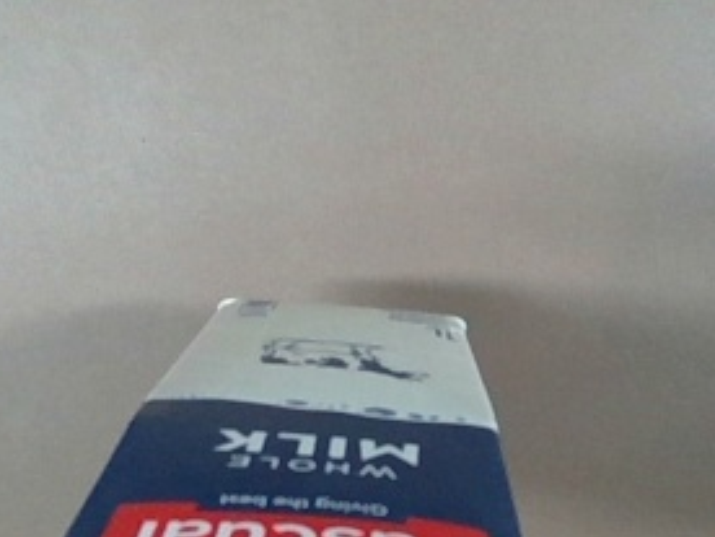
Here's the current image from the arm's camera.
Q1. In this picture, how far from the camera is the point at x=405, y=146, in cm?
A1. 39.4 cm

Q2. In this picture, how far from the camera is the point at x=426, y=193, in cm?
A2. 39.6 cm

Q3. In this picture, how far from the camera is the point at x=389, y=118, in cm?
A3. 39.3 cm

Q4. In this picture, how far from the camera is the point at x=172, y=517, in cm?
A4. 14.2 cm

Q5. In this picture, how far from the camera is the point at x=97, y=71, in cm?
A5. 39.2 cm

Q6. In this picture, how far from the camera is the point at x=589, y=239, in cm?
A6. 39.7 cm

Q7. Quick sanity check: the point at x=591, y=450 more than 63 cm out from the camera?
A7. no

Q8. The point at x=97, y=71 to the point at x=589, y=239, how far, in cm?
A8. 20.0 cm

